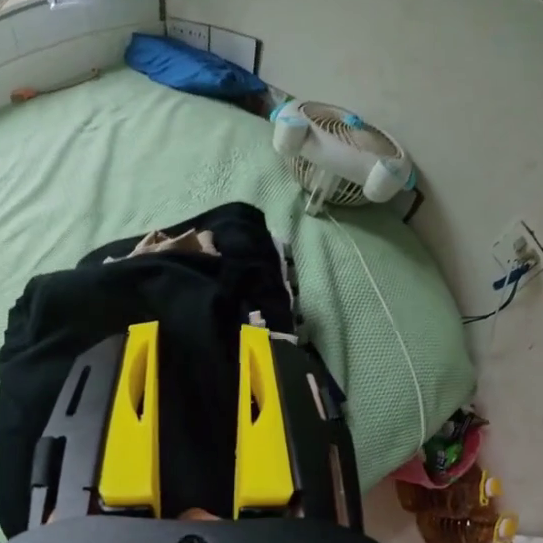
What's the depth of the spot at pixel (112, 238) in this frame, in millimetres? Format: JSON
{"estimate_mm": 414}
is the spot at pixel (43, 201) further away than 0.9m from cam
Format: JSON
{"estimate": false}
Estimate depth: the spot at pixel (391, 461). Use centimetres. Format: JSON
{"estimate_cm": 33.8}
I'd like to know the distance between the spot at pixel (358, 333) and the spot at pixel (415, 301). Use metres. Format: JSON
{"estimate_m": 0.146}
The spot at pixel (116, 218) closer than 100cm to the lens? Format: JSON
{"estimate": true}
